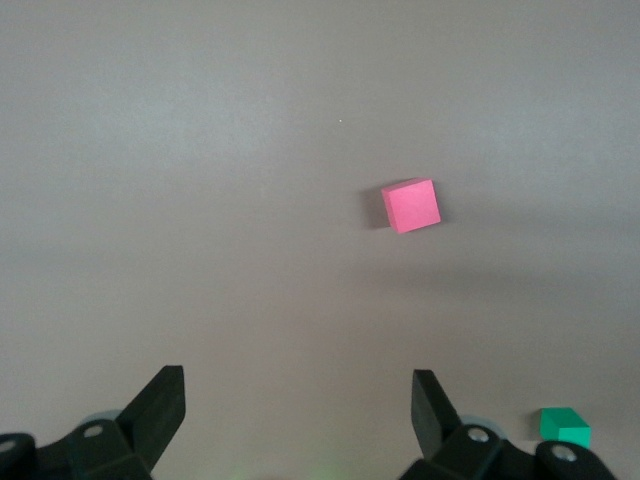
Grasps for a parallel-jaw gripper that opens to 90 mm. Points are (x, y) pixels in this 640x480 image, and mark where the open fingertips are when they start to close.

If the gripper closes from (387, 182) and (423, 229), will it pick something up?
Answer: Yes

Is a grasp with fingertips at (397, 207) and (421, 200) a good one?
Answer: No

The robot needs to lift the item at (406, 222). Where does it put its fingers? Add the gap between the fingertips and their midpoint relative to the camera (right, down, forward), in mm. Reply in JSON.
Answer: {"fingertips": [[381, 212], [437, 196]], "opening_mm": 81, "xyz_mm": [122, -56, 547]}

